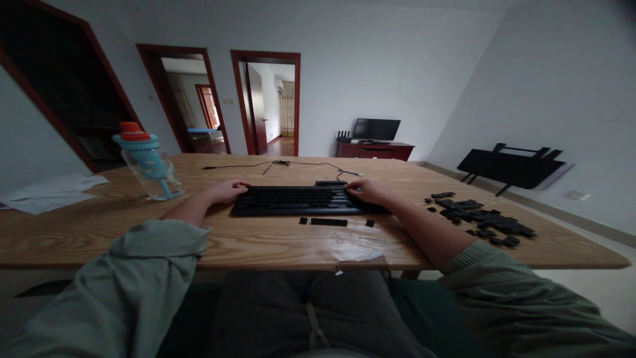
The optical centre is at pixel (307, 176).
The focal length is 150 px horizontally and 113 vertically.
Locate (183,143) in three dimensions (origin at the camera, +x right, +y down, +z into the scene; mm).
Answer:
(-2267, -794, 2797)

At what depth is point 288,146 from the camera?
6108mm

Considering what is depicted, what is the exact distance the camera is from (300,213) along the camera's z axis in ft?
1.23

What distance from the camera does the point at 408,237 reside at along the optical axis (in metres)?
0.32

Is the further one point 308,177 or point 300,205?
point 308,177

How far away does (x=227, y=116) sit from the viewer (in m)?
2.36

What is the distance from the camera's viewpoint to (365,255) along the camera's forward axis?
268 mm

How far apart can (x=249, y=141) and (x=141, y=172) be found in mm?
2561

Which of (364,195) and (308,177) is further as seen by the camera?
(308,177)

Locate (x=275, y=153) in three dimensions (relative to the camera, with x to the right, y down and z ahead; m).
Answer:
(-1.065, -1.023, 4.996)

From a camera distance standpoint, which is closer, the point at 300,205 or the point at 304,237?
the point at 304,237

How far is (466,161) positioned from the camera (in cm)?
221.7

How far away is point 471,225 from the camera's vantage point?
0.35 meters

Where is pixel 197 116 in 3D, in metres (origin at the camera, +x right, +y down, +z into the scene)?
(-4.116, -2.966, 5.688)

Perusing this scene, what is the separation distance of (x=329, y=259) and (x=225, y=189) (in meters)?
0.30

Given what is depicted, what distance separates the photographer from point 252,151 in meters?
2.91

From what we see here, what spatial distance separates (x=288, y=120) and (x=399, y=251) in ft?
22.49

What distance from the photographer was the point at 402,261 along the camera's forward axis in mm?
263

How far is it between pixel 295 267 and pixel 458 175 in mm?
3121

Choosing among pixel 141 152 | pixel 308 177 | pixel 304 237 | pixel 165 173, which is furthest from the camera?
pixel 308 177

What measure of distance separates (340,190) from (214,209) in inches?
13.45

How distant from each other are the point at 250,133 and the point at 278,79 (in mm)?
3186

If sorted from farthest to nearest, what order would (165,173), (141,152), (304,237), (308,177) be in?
(308,177), (165,173), (141,152), (304,237)
